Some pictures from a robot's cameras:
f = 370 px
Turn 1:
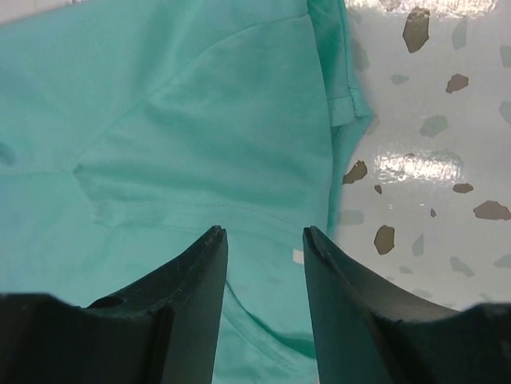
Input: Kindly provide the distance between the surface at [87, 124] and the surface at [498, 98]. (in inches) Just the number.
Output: 9.4
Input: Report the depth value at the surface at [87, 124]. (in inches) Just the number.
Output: 9.4
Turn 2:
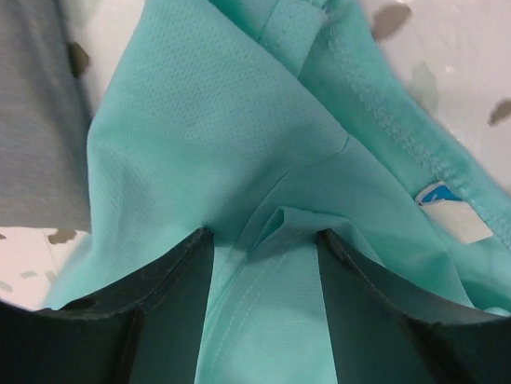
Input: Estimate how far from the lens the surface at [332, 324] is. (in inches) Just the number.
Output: 4.6
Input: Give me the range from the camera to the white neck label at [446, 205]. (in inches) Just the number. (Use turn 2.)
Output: 5.2
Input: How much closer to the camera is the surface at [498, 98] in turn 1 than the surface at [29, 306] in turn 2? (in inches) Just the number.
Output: 1.2
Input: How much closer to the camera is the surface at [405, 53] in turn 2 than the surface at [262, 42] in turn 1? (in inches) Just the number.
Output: 3.2
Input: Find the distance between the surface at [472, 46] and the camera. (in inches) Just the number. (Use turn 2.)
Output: 4.2
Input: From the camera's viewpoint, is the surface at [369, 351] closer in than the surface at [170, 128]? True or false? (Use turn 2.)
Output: True
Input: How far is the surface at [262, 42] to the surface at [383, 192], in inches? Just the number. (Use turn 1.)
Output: 4.3
